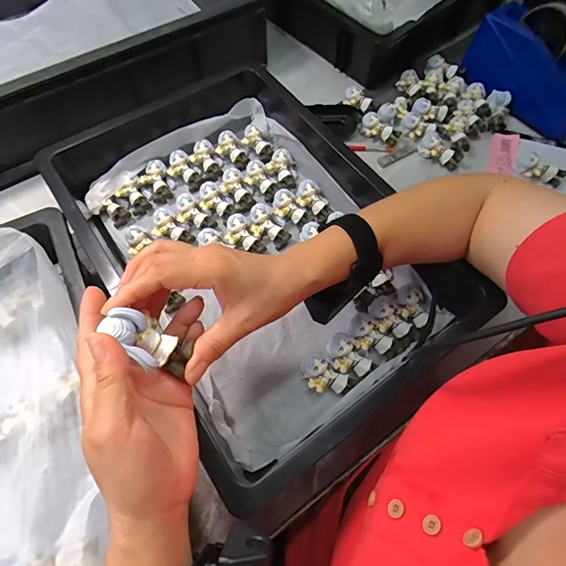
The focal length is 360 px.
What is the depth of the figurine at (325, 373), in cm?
39.7
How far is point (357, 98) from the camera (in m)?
0.569
